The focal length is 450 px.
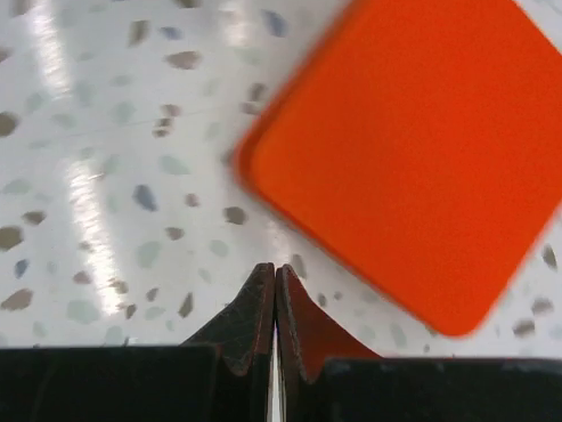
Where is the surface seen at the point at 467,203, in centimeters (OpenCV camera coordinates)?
(11.1, -0.4, 26.6)

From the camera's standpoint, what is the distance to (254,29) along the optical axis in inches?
11.82

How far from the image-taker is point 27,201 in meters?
0.281

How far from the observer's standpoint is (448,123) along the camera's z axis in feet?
0.851

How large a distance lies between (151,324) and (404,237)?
0.574ft

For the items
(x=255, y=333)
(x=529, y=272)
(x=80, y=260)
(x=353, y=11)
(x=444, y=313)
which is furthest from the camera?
(x=529, y=272)

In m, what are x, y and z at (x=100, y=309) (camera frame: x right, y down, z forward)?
(-0.119, 0.065, 0.294)

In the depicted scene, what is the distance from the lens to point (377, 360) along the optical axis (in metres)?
0.033

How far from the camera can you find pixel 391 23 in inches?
9.68

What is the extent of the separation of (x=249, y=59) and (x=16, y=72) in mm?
145

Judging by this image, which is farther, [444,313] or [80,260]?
[80,260]

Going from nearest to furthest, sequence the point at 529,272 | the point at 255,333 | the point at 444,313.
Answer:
the point at 255,333 → the point at 444,313 → the point at 529,272

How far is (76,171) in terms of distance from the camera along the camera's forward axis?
286 millimetres

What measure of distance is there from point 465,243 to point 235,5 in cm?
21.2

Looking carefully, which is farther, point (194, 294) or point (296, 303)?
point (194, 294)

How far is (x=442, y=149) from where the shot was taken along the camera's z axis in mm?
260

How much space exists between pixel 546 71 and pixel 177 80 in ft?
0.756

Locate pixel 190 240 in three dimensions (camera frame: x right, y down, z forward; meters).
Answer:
(-0.061, 0.020, 0.302)

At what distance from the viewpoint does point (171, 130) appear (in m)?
0.295

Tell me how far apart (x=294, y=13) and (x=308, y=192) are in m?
0.139

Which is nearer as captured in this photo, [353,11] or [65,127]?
[353,11]

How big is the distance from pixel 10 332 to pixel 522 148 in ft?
1.122

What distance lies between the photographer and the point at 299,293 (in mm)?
112
